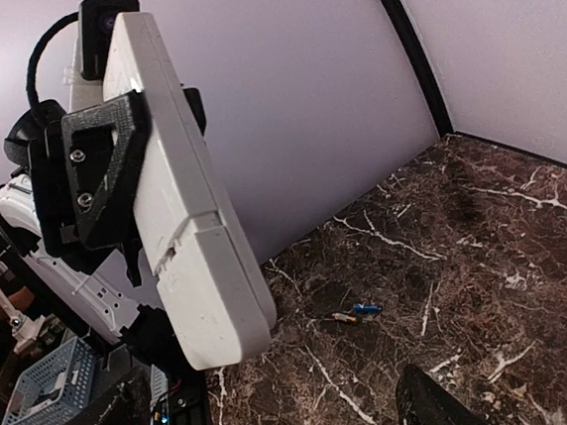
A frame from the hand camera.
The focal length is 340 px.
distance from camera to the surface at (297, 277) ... 0.614 metres
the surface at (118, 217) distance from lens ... 0.131 metres
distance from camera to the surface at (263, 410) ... 0.413 metres
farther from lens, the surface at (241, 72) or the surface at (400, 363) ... The surface at (241, 72)
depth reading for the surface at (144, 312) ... 0.489 metres
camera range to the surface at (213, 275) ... 0.086 metres
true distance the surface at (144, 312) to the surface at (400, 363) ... 0.383 metres
